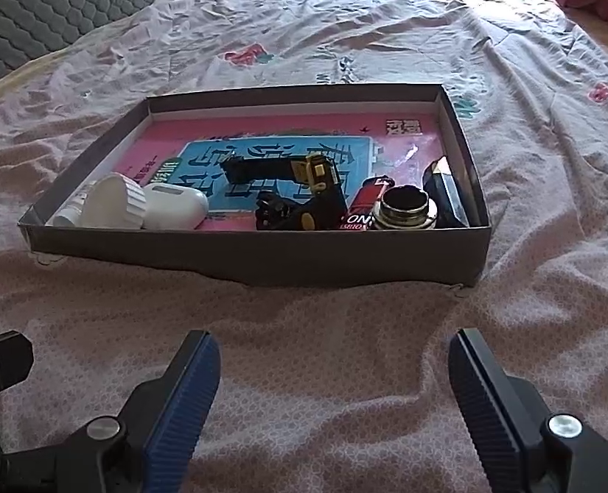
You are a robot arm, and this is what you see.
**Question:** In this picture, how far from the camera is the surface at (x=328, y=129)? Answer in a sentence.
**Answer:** In camera coordinates, the surface at (x=328, y=129) has a depth of 39.8 centimeters.

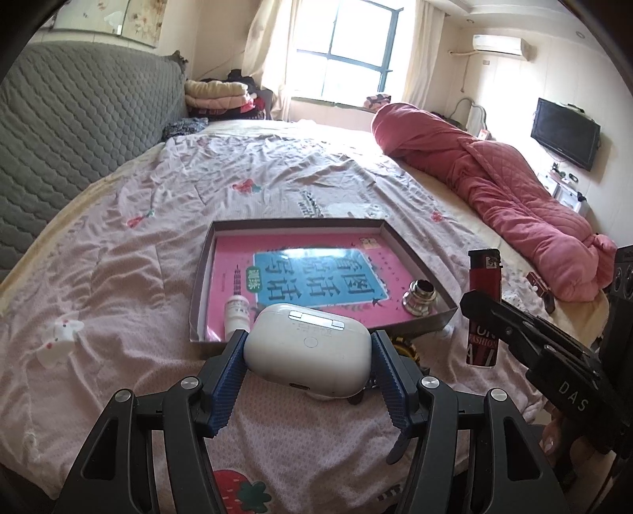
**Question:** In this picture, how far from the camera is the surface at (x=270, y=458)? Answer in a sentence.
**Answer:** In camera coordinates, the surface at (x=270, y=458) has a depth of 15.3 centimeters.

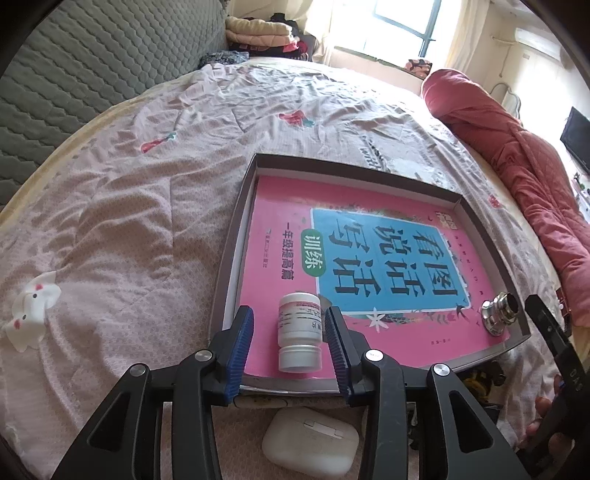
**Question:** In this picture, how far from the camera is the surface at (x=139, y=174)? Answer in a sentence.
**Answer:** In camera coordinates, the surface at (x=139, y=174) has a depth of 21.2 centimeters.

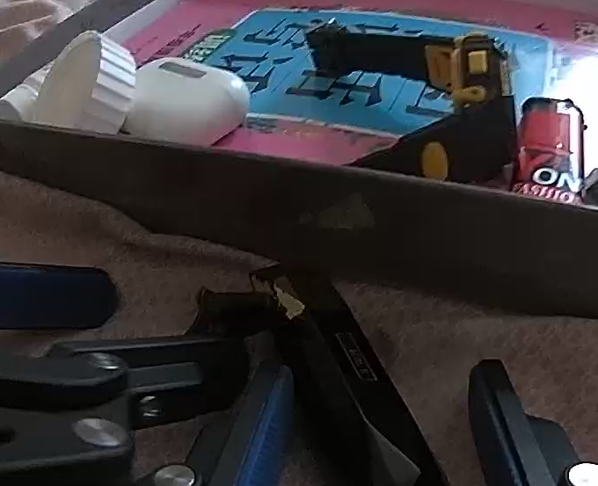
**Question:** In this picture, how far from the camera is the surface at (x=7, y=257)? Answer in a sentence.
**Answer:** In camera coordinates, the surface at (x=7, y=257) has a depth of 17.2 centimeters.

